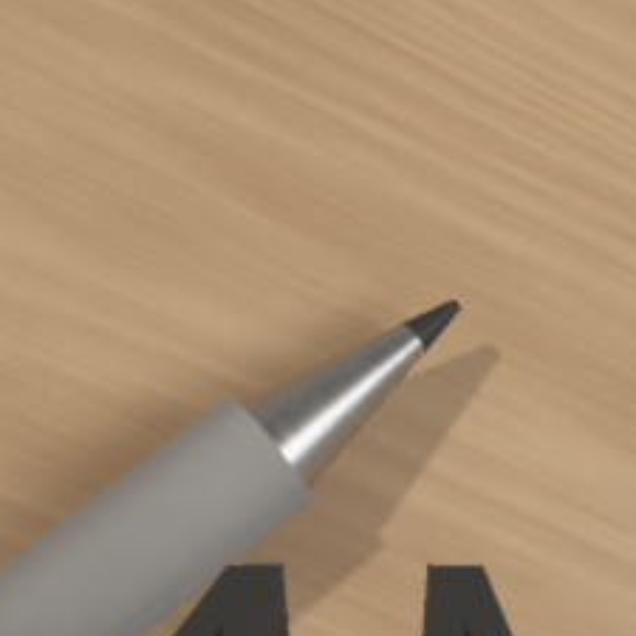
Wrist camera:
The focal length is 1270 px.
Prompt: Is pixel (196, 524) or is pixel (592, 221) the farther one from the camera?
Response: pixel (592, 221)

Prompt: From the camera, how far is pixel (397, 151) (centimeters)?
Response: 17.8

Prompt: distance from camera to pixel (292, 38) (centimeters)?
Response: 18.0

Prompt: Not the pixel distance, the real one: how far is pixel (592, 221) from pixel (397, 151) (centimeters)?
Response: 2.9

